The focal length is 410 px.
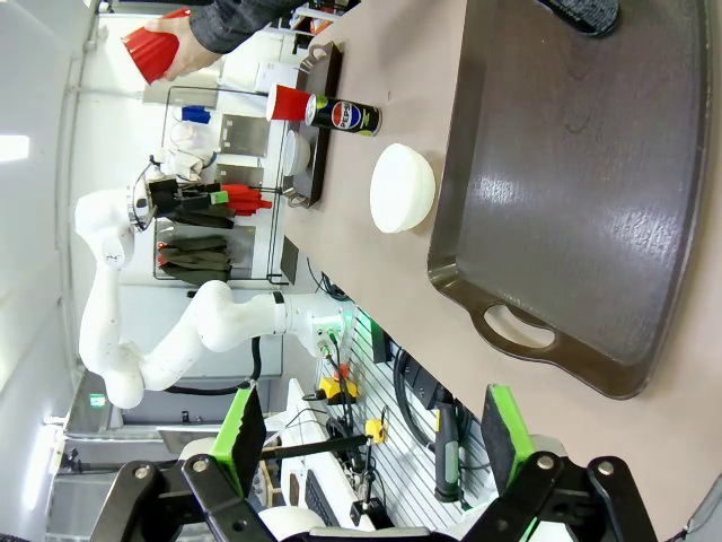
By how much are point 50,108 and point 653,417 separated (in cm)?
387.6

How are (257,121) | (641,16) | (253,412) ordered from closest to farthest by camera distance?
(253,412) → (641,16) → (257,121)

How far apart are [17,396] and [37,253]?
120.5 cm

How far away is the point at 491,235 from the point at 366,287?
0.308 m

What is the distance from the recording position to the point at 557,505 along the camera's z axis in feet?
0.274

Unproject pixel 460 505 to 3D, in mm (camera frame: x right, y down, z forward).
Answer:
(174, 395, 630)

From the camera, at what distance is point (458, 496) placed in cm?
60.2

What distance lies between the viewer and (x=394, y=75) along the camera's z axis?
592mm

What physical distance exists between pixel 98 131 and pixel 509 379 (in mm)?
4107

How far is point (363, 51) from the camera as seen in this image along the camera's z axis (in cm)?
70.0

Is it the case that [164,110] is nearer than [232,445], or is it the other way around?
[232,445]

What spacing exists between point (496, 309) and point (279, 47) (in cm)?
405.1

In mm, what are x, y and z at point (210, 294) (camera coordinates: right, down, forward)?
(-383, 34, 983)

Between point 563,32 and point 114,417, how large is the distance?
14.538ft

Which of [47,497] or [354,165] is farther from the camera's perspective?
[47,497]

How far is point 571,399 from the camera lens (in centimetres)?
30.4

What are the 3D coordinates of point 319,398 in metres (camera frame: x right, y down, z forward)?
(-0.111, 0.309, 1.043)

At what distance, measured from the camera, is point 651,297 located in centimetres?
23.9

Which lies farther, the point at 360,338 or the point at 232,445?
the point at 360,338

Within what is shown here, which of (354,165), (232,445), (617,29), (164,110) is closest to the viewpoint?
(232,445)

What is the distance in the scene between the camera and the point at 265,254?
4.417m

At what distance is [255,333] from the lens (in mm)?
1036

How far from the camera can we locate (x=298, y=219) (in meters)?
1.073
